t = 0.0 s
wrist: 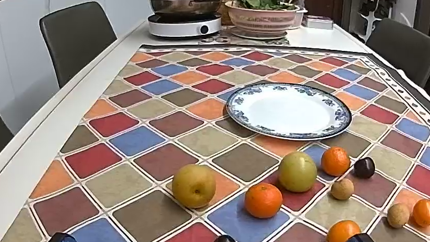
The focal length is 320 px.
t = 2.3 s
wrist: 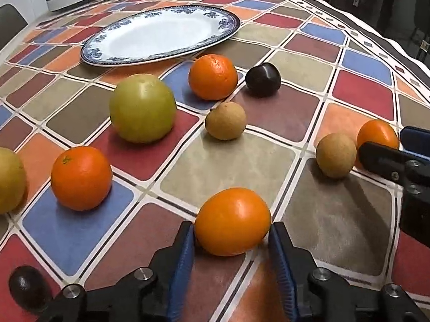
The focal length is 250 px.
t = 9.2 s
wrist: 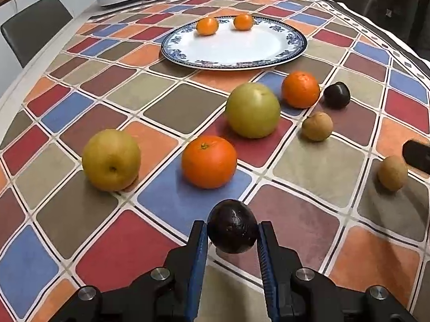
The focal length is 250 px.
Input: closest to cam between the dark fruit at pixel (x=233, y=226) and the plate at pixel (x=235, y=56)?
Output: That would be the dark fruit.
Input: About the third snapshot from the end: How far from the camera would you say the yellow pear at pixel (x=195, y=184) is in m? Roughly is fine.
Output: Somewhere near 0.33m.
